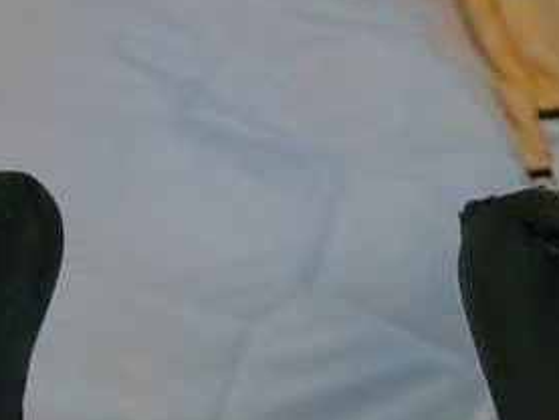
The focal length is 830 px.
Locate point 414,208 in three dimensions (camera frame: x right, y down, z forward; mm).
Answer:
(62, -1, 394)

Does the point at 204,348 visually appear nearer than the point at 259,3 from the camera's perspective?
Yes

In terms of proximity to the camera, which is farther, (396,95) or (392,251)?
(396,95)

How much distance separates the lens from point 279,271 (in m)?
0.373

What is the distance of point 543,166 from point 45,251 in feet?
1.098

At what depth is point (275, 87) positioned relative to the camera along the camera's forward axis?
45.0cm

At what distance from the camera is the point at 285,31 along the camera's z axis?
0.482 meters

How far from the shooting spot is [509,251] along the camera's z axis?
9.2cm

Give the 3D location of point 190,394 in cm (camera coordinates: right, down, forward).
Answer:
(-3.7, 7.5, 34.0)

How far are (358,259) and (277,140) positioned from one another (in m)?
0.080

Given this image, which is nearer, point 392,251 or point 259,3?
point 392,251

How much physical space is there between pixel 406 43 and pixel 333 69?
45 millimetres

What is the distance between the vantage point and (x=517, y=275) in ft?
0.297

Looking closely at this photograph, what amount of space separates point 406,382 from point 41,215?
0.287 m

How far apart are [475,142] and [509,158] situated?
1.8cm

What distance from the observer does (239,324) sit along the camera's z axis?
14.07 inches

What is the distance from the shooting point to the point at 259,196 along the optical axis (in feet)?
1.304

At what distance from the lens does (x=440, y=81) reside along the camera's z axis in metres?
0.444

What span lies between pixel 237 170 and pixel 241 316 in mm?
82

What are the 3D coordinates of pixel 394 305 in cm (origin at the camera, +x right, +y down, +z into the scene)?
(4.9, 4.2, 37.1)

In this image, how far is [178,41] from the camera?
1.585 feet
